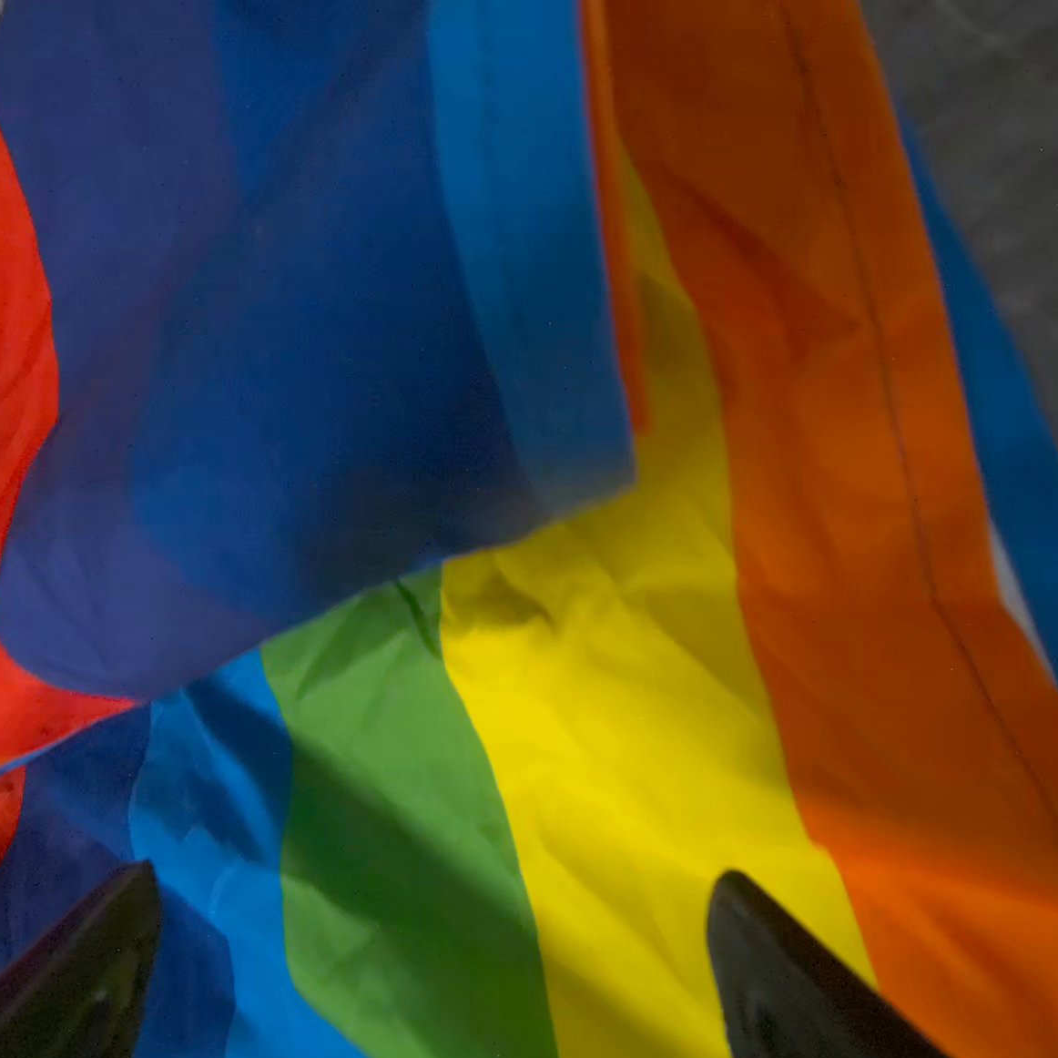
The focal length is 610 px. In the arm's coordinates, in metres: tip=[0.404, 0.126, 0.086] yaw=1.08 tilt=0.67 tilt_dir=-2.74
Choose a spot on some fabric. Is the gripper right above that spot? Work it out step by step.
Fabric: at (770, 669)
Spot straight below the gripper: (556, 765)
Offset right in the image ≈ 0.042 m
Offset up in the image ≈ 0.026 m
Image right, in the arm's axes = (cos(yaw), sin(yaw)) = (cos(1.08), sin(1.08)) = (0.471, 0.882)
Image up, in the arm's axes = (-sin(yaw), cos(yaw)) = (-0.882, 0.471)
Move = offset right × image right + offset up × image up = 0.042 × (0.471, 0.882) + 0.026 × (-0.882, 0.471) = (-0.003, 0.049) m
Target = tip + move = (0.404, 0.126) + (-0.003, 0.049) = (0.401, 0.175) m
Length of the move = √((-0.003)² + 0.049²) = 0.049 m
Lined up (within 0.02 m)? 0.049 ≥ 0.02, so no
